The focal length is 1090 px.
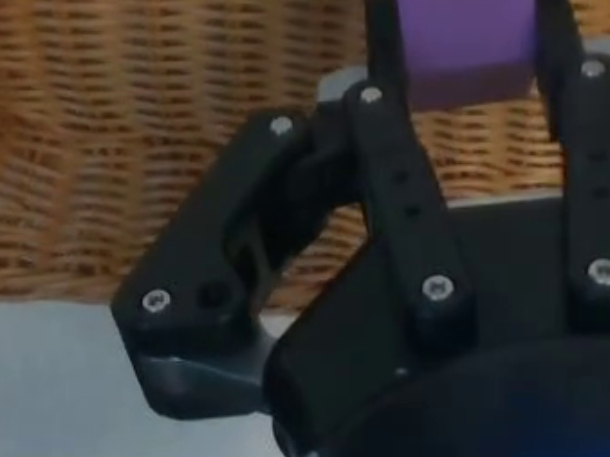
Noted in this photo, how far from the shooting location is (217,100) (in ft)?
1.18

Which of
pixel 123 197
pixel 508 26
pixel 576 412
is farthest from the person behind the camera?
pixel 123 197

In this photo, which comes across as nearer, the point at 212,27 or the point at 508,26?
the point at 508,26

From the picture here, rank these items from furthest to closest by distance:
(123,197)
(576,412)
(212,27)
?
(123,197)
(212,27)
(576,412)

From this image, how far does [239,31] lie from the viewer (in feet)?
1.13

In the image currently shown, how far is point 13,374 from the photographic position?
0.46m

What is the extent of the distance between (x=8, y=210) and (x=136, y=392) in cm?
12.6

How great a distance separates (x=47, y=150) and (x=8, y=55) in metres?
0.04

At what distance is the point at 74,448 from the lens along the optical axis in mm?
482

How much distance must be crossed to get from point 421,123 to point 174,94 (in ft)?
0.27

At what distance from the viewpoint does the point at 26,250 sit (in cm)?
35.6

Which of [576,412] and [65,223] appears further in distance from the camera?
[65,223]

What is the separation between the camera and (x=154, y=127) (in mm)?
369

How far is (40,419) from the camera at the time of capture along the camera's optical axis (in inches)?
18.60

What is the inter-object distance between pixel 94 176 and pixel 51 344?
0.10 meters

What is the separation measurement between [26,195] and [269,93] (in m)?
0.09

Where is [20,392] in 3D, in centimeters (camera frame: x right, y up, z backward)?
(-11.9, -6.9, -46.4)

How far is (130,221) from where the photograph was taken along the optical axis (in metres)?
0.36

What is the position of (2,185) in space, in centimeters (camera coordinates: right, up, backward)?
(-10.0, 1.4, -36.6)

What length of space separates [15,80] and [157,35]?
0.05 meters

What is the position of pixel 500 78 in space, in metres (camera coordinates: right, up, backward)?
(0.036, 0.028, -0.203)

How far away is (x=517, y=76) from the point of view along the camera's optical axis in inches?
7.94

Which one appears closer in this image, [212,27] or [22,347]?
[212,27]
